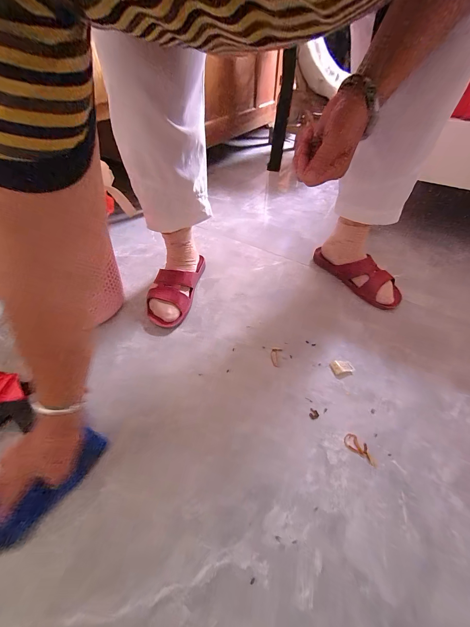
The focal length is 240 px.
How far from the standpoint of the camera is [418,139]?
0.375m

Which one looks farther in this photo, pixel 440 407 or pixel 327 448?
pixel 440 407

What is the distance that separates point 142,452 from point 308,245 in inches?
26.12

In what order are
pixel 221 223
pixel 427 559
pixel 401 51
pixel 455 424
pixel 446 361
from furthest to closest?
pixel 221 223 → pixel 446 361 → pixel 455 424 → pixel 427 559 → pixel 401 51

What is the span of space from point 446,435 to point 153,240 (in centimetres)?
84.1

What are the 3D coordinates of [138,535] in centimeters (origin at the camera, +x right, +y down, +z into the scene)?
(-12.2, 28.1, 30.5)

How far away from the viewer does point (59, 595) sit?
0.896 ft

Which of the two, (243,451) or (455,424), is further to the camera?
(455,424)

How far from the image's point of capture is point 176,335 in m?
0.517

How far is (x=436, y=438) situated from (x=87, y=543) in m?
0.529

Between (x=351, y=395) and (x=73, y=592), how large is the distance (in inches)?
17.84

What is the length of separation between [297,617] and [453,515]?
23.4 centimetres

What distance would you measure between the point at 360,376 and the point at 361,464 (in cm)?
14.6

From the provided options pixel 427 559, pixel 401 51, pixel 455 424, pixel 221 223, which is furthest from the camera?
pixel 221 223

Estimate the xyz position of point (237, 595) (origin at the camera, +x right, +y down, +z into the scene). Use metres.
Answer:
(0.002, 0.314, 0.268)

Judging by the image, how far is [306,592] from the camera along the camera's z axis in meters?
0.271

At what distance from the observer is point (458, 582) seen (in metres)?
0.275

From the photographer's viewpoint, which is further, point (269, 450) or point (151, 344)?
point (151, 344)

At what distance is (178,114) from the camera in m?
0.345

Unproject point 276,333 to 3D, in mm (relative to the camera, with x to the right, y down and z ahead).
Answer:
(91, 43, 525)

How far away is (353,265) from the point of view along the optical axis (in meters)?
0.592

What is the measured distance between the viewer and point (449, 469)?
0.359 m

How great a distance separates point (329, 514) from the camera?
321 mm
